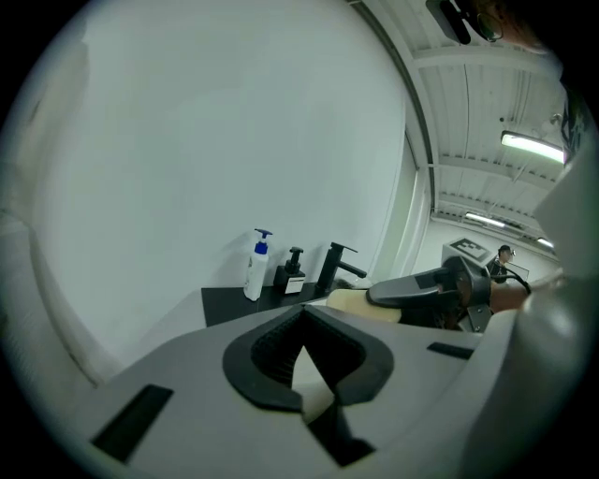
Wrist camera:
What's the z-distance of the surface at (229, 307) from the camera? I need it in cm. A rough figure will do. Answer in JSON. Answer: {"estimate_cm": 27}
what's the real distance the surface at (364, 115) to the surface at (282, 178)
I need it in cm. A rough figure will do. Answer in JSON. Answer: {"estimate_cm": 58}
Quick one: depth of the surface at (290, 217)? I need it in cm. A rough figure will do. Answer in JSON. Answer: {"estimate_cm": 43}
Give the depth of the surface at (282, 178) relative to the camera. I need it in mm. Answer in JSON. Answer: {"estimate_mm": 379}
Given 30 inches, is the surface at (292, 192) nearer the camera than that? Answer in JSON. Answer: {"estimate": true}
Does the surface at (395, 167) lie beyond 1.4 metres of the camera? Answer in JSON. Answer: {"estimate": false}
